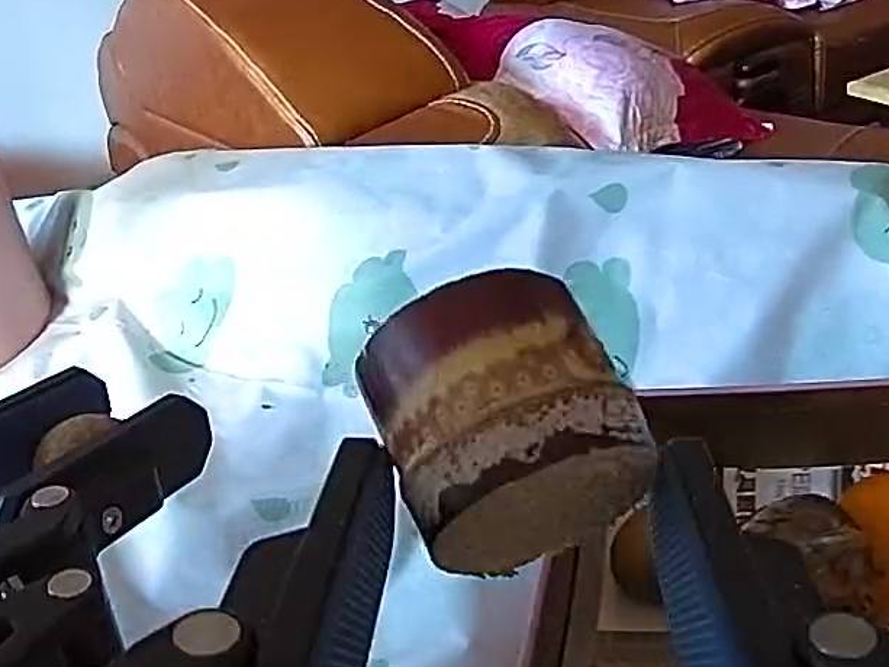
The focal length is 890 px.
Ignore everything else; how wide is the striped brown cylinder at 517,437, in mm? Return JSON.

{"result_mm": 30}

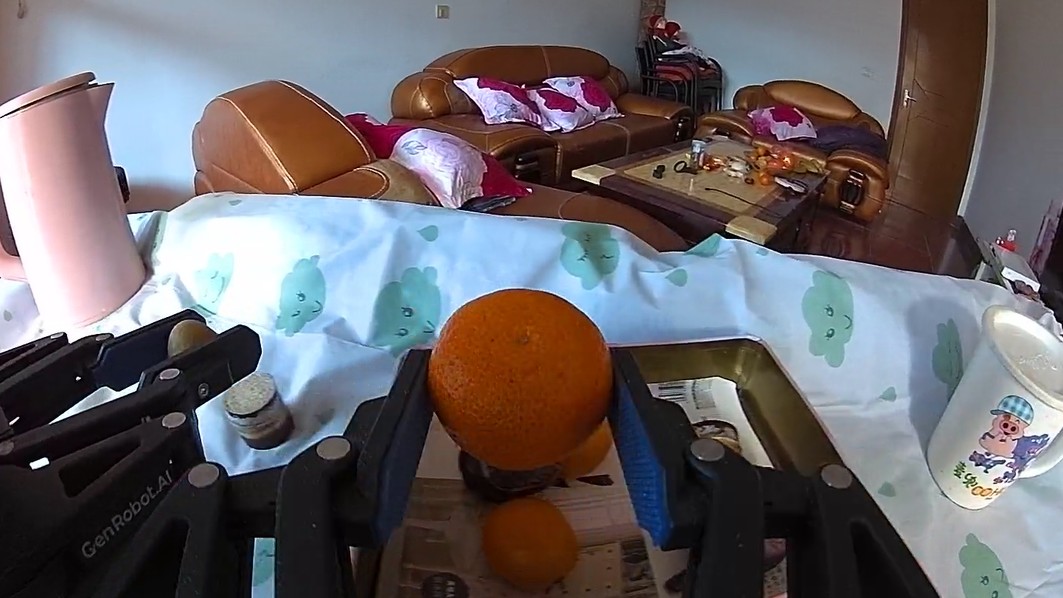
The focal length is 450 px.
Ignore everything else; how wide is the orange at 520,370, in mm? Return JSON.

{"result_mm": 42}

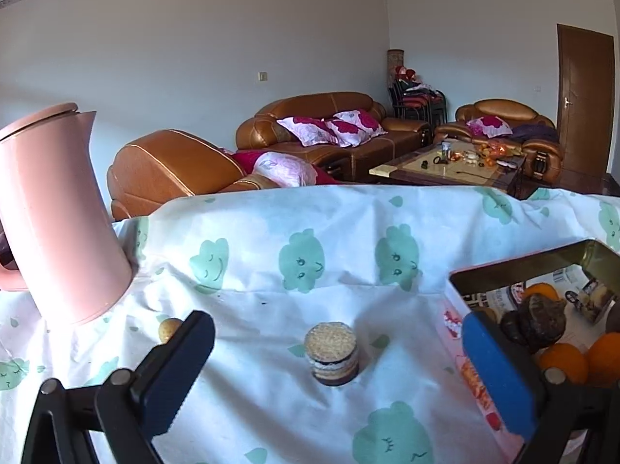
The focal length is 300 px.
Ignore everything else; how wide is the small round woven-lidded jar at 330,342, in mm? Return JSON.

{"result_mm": 30}

